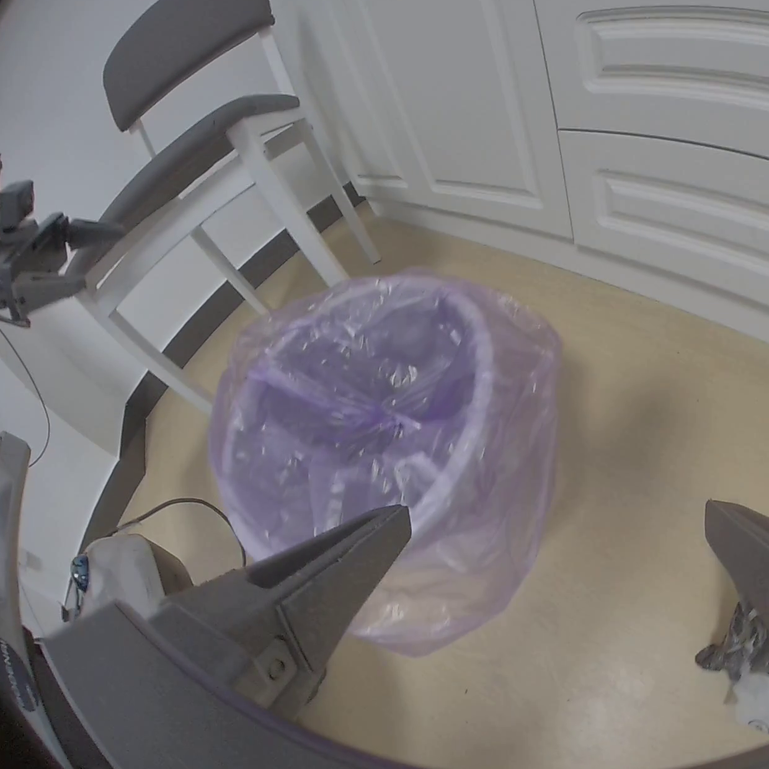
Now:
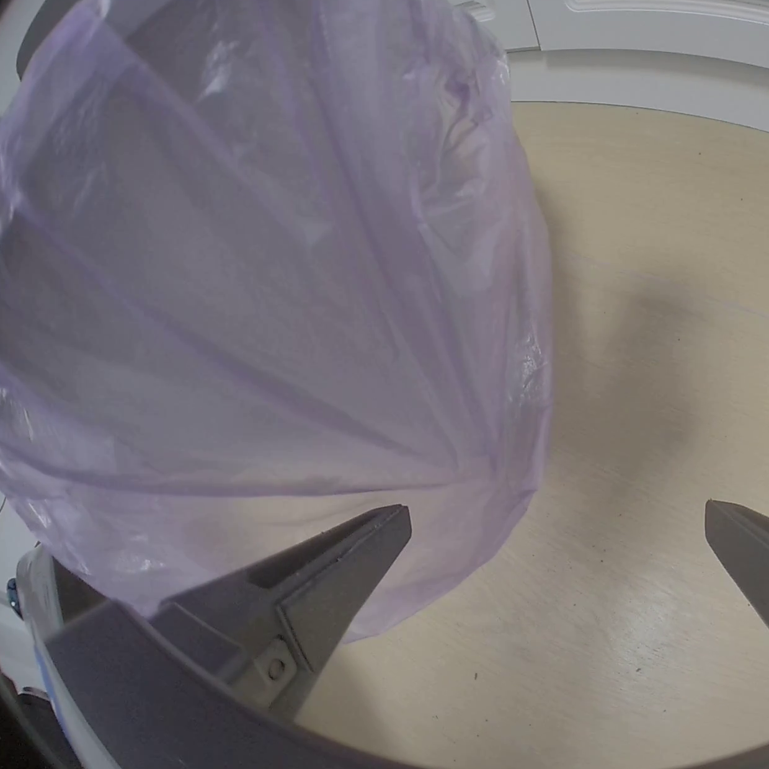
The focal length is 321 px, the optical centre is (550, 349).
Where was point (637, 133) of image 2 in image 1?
[635, 325]
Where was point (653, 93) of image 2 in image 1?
[654, 290]
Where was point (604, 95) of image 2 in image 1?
[618, 282]
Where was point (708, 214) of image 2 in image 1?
[669, 412]
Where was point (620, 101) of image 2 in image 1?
[629, 289]
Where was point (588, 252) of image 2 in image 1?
[581, 430]
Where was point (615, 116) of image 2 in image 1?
[623, 303]
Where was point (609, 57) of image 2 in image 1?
[624, 260]
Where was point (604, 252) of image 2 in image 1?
[592, 433]
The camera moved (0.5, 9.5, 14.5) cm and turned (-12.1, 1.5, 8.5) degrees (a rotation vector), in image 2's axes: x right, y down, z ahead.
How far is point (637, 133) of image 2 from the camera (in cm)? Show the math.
Same point in image 1: (635, 325)
Lens distortion: too large to triangulate
Estimated depth ≈ 32.5 cm
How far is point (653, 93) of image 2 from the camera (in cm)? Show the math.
Same point in image 1: (654, 290)
Lens distortion: too large to triangulate
Estimated depth ≈ 31.7 cm
